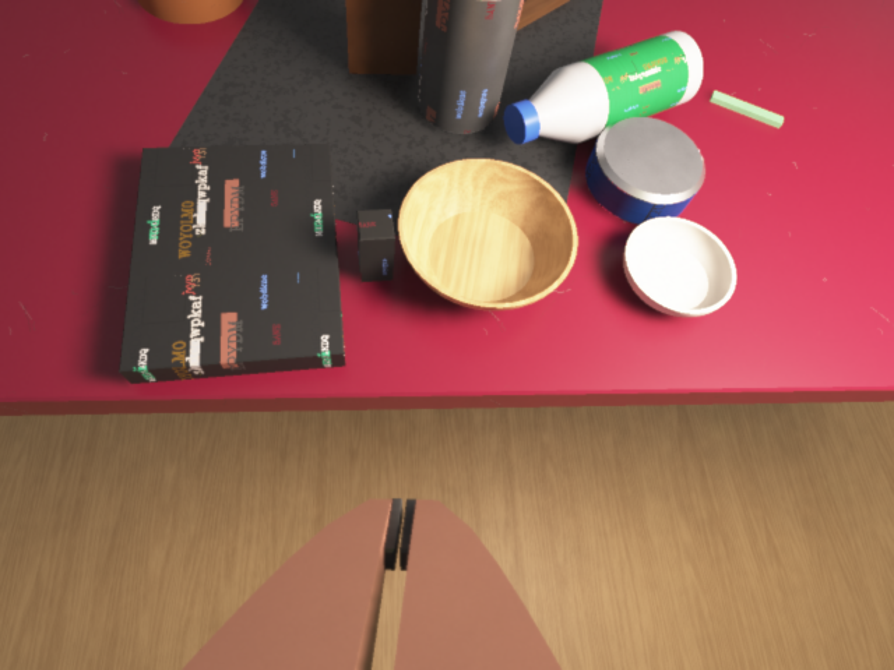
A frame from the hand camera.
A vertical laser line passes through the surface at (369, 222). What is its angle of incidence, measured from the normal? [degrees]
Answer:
0
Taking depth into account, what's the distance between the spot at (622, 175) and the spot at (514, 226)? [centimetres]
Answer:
8.7
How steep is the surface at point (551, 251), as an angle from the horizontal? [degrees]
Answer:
53
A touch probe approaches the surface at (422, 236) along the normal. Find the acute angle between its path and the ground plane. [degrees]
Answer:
41
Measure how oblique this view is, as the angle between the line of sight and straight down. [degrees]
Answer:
27
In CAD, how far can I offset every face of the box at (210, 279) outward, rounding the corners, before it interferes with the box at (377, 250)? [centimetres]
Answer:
1.4
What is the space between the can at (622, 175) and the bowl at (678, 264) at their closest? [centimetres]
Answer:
0.7
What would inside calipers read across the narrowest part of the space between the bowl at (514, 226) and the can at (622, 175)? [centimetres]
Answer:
4.9
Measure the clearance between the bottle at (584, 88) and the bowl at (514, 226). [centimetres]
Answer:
3.7
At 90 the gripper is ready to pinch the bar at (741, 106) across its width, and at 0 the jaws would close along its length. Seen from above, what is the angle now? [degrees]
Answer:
22
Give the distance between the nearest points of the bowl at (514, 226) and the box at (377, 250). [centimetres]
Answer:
0.5
